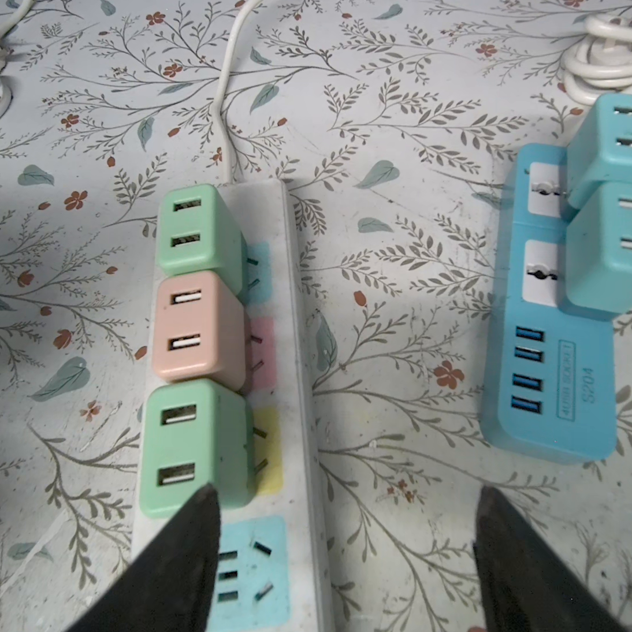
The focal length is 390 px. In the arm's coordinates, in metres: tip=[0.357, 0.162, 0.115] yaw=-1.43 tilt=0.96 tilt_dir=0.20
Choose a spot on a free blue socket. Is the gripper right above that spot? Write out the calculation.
Free blue socket: at (252, 572)
Spot straight below the gripper: (361, 508)
Gap right in the picture ≈ -0.042 m
Gap up in the picture ≈ -0.021 m
Picture right, in the arm's axes = (cos(yaw), sin(yaw)) = (cos(-1.43), sin(-1.43)) = (0.140, -0.990)
Picture up, in the arm's axes = (-sin(yaw), cos(yaw)) = (0.990, 0.140)
Move = gap right × picture right + gap up × picture up = -0.042 × (0.140, -0.990) + (-0.021) × (0.990, 0.140) = (-0.027, 0.039) m
Goal = tip + move = (0.357, 0.162) + (-0.027, 0.039) = (0.330, 0.201) m
Length of the move = √((-0.027)² + 0.039²) = 0.047 m
Lined up (within 0.02 m)? 0.047 ≥ 0.02, so no
